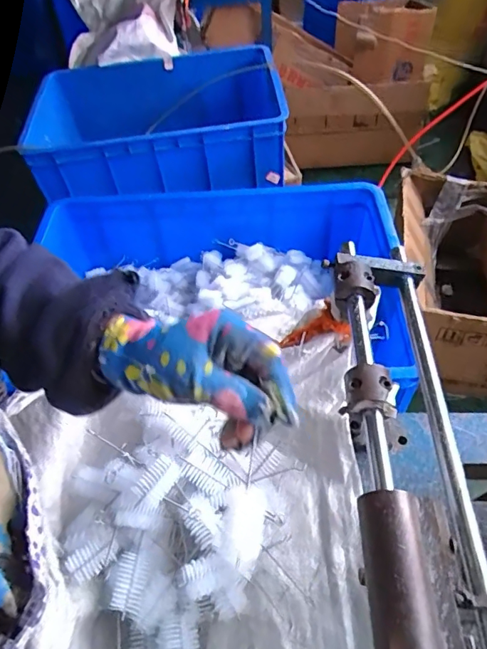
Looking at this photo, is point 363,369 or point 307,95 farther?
point 307,95

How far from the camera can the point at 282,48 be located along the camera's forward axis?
63.36 inches

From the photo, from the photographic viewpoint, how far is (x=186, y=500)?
395mm

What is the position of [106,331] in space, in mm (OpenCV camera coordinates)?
(-95, 5, 329)

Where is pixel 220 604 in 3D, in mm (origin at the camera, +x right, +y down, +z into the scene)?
(-18, 219, 371)

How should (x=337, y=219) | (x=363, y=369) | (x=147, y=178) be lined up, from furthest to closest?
(x=147, y=178), (x=337, y=219), (x=363, y=369)

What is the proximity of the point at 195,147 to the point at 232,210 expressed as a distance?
0.846 ft

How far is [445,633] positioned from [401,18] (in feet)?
5.886

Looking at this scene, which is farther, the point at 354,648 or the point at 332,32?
the point at 332,32

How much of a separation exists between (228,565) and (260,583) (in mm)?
39

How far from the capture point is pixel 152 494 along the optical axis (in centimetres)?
38.5

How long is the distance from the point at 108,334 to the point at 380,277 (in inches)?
10.93

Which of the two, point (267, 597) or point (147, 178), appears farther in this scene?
point (147, 178)

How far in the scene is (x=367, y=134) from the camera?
168.1 centimetres

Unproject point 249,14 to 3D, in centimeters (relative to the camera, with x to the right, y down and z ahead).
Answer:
(1.9, -98.3, 150.6)

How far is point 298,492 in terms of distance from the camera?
17.31 inches

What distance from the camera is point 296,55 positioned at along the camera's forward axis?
5.295 ft

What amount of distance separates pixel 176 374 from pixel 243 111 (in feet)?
3.671

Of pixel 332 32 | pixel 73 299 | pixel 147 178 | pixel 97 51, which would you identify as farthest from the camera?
pixel 332 32

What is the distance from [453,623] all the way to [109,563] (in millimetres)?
265

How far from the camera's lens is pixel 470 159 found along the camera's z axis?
5.805 ft

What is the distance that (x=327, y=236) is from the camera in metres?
0.894

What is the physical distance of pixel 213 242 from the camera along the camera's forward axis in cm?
93.0
